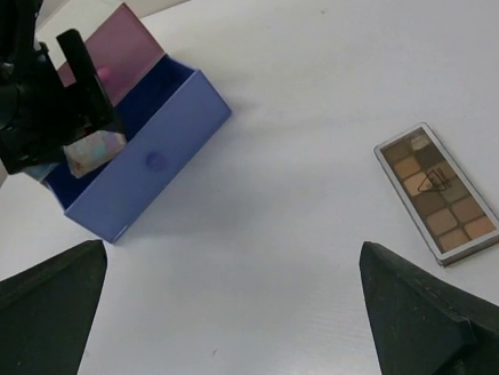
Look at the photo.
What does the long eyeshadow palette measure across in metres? 0.051
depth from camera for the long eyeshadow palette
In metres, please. 0.341
